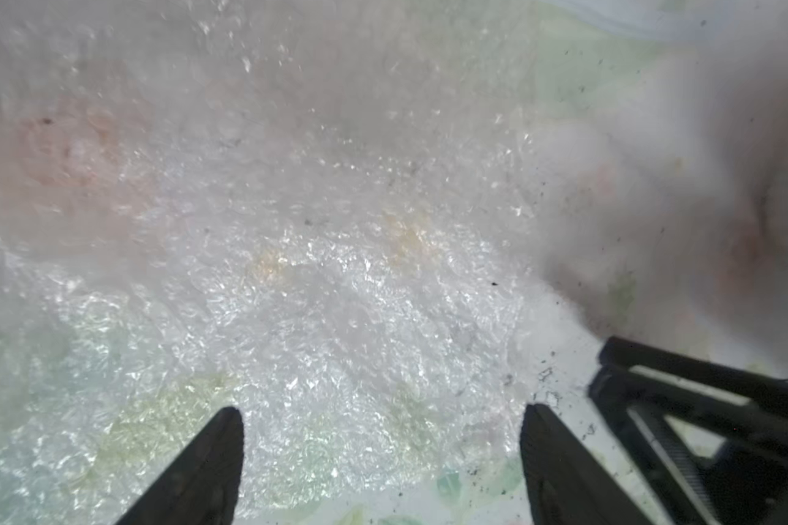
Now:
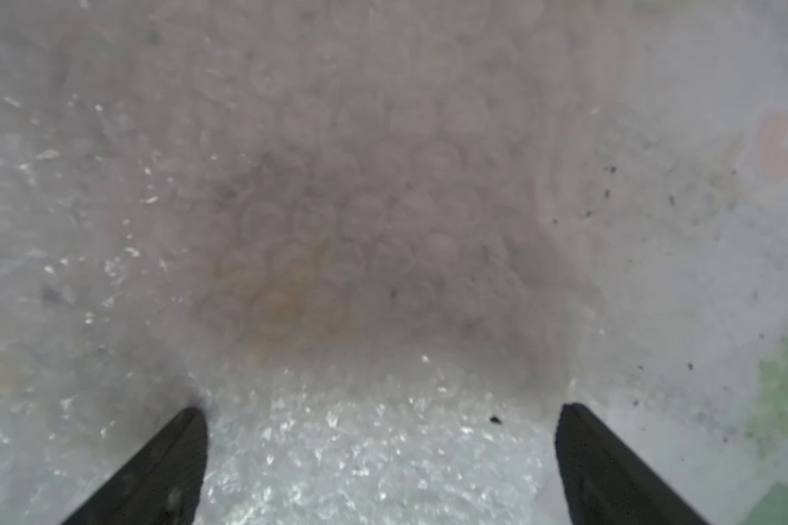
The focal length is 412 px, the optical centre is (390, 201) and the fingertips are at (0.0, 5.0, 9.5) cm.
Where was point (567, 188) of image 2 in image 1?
[526, 190]
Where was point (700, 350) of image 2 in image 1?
[584, 274]
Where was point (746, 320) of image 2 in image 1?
[600, 261]
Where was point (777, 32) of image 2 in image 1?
[599, 133]
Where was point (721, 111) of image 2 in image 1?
[583, 162]
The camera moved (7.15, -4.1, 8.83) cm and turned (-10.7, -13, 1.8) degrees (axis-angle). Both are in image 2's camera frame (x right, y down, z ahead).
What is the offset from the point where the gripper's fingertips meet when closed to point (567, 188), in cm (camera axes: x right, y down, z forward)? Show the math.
Match in image 1: (526, 190)
Lens distortion: small
With the camera's turn undone = (526, 190) rotated by (10.7, 13, -1.8) degrees = (644, 99)
Parallax in y = 99 - 188 = -89 px
Pixels from centre = 99 - 201 = -102 px
Depth = (focal length * move down - pixels from centre * move ahead) / parallax = (412 * (-4.1) - (-102) * 8.83) / (-89) = (-1689.2 - (-900.66)) / (-89) = -788.54 / (-89) = 8.9 cm
Right of the camera = (x - centre x) * depth / focal length = (567 - 390) * 8.9 / 412 = 3.8 cm
Down from the camera = (y - centre y) * depth / focal length = (188 - 201) * 8.9 / 412 = -0.3 cm
From the fingertips = (right, down, depth) - fingertips = (3.8, -0.3, 8.9) - (0.0, 5.0, 9.5) = (3.8, -5.3, -0.6) cm
Would closing now pinch that exact spot? no
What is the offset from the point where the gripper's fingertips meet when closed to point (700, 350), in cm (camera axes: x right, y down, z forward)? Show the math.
Match in image 1: (584, 274)
Lens distortion: small
With the camera's turn undone = (584, 274) rotated by (10.7, 13, -1.8) degrees = (711, 192)
Parallax in y = 192 - 350 = -158 px
Pixels from centre = 192 - 201 = -9 px
Depth = (focal length * move down - pixels from centre * move ahead) / parallax = (412 * (-4.1) - (-9) * 8.83) / (-158) = (-1689.2 - (-79.47)) / (-158) = -1609.73 / (-158) = 10.2 cm
Right of the camera ~ 7.7 cm
Down from the camera ~ 3.5 cm
From the fingertips = (right, down, depth) - fingertips = (7.7, 3.5, 10.2) - (0.0, 5.0, 9.5) = (7.7, -1.5, 0.7) cm
Would closing now pinch that exact spot? no
